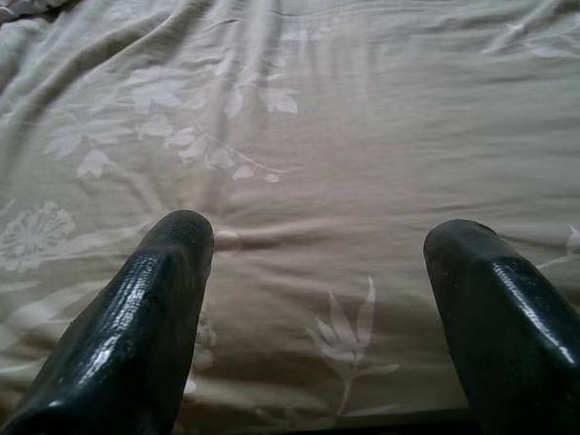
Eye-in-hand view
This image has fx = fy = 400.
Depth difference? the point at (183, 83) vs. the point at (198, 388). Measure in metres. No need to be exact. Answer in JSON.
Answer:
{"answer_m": 0.12}
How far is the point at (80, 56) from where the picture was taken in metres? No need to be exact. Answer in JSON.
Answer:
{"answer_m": 0.38}
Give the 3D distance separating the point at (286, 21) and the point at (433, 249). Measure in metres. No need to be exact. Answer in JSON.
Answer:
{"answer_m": 0.36}
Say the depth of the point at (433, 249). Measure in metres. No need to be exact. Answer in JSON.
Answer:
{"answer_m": 0.10}
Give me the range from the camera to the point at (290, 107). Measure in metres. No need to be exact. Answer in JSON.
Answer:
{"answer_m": 0.33}
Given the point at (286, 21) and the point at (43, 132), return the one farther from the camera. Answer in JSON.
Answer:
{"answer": "point at (286, 21)"}
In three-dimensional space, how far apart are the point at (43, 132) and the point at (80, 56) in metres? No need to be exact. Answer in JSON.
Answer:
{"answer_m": 0.10}
